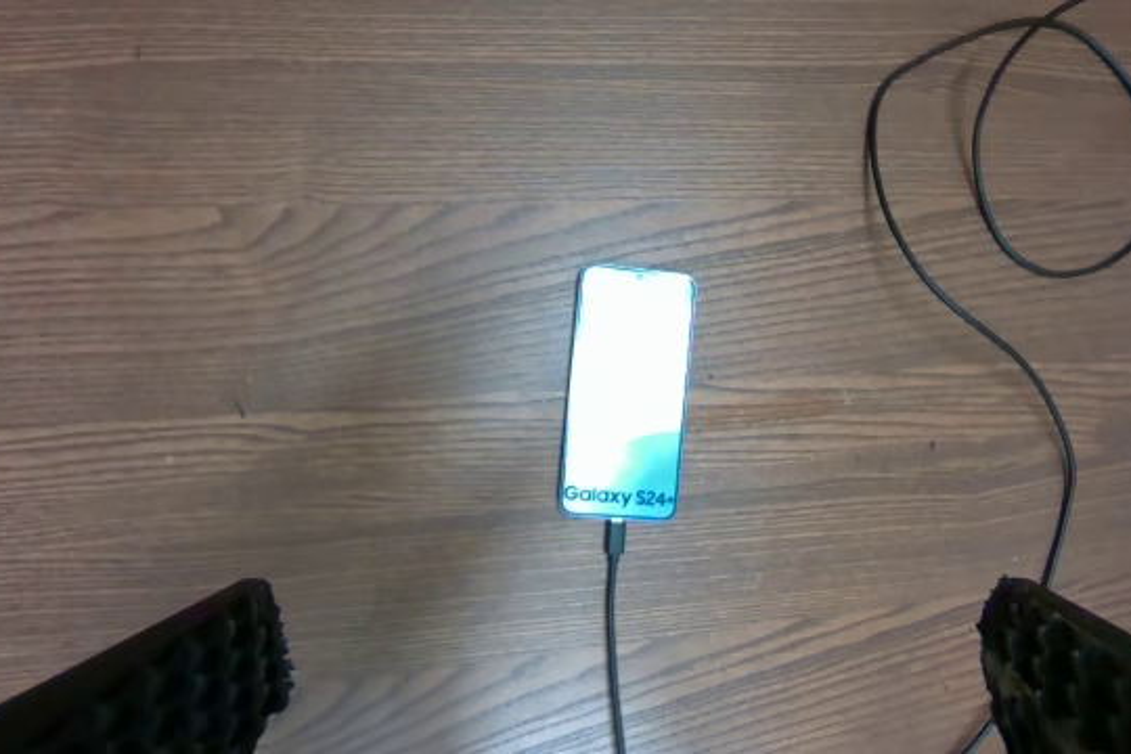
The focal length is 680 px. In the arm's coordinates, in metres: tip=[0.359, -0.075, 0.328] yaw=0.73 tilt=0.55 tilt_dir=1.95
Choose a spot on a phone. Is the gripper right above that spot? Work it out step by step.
Phone: pixel (635, 302)
Where the gripper would land: (499, 460)
Offset right in the image ≈ 0.084 m
Offset up in the image ≈ 0.100 m
Image right, in the arm's axes = (cos(yaw), sin(yaw)) = (cos(0.73), sin(0.73)) = (0.745, 0.667)
Image up, in the arm's axes = (-sin(yaw), cos(yaw)) = (-0.667, 0.745)
Move = offset right · image right + offset up · image up = 0.084 · (0.745, 0.667) + 0.100 · (-0.667, 0.745) = (-0.004, 0.131) m
Target = tip + move = (0.359, -0.075) + (-0.004, 0.131) = (0.355, 0.056) m
Length of the move = √((-0.004)² + 0.131²) = 0.131 m
Lined up (within 0.02 m)? 0.131 ≥ 0.02, so no
